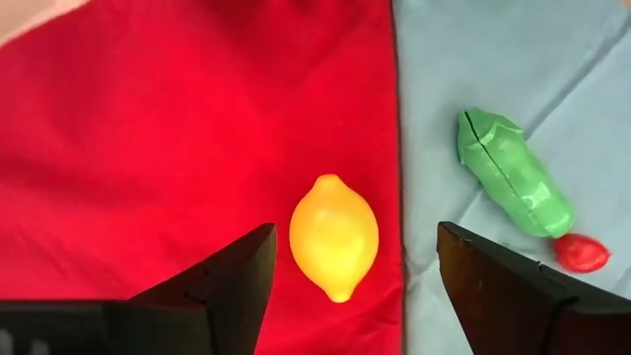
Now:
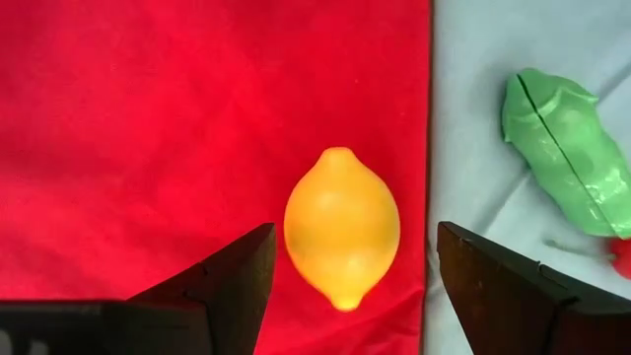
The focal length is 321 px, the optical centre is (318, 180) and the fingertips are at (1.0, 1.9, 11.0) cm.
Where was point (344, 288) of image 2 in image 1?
[337, 284]
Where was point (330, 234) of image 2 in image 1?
[325, 242]
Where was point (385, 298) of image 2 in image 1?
[371, 294]
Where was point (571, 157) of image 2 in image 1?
[508, 175]
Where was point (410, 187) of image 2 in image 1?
[386, 204]
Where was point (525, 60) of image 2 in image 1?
[472, 101]
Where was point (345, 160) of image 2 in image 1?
[334, 183]
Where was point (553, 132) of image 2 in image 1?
[493, 157]
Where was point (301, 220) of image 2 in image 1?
[301, 231]
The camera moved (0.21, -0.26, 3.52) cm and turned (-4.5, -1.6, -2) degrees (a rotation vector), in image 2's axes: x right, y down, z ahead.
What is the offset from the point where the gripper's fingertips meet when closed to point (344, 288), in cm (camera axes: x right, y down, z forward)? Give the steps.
Match in image 1: (337, 284)
Lens distortion: small
Without the rotation = (337, 284) rotated by (4.5, 1.6, 2) degrees = (342, 258)
Parallax in y = 258 - 288 = -30 px
Pixels from centre = 258 - 180 = 78 px
Depth = (focal length × move down - pixels from centre × move ahead) / parallax = (321 × (-0.26) - 78 × 3.52) / (-30) = (-83.46 - 274.56) / (-30) = -358.02 / (-30) = 11.9 cm
Right of the camera = (x - centre x) × depth / focal length = (344 - 318) × 11.9 / 321 = 1.0 cm
Down from the camera = (y - centre y) × depth / focal length = (288 - 180) × 11.9 / 321 = 4.0 cm
Offset = (right, down, depth) - fingertips = (1.0, 4.0, 11.9) - (1.0, 1.9, 11.0) = (0.0, 2.1, 0.9) cm
Would the fingertips close on that exact spot? no
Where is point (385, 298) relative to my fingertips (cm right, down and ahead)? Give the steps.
Match in image 1: (371, 294)
Lens distortion: small
Without the rotation = (371, 294) rotated by (4.5, 1.6, 2) degrees = (375, 269)
Parallax in y = 269 - 298 = -29 px
Pixels from centre = 269 - 180 = 89 px
Depth = (focal length × move down - pixels from centre × move ahead) / parallax = (321 × (-0.26) - 89 × 3.52) / (-29) = (-83.46 - 313.28) / (-29) = -396.74 / (-29) = 13.7 cm
Right of the camera = (x - centre x) × depth / focal length = (385 - 318) × 13.7 / 321 = 2.9 cm
Down from the camera = (y - centre y) × depth / focal length = (298 - 180) × 13.7 / 321 = 5.0 cm
Offset = (right, down, depth) - fingertips = (2.9, 5.0, 13.7) - (1.0, 1.9, 11.0) = (1.9, 3.1, 2.7) cm
Would the fingertips close on that exact spot? no
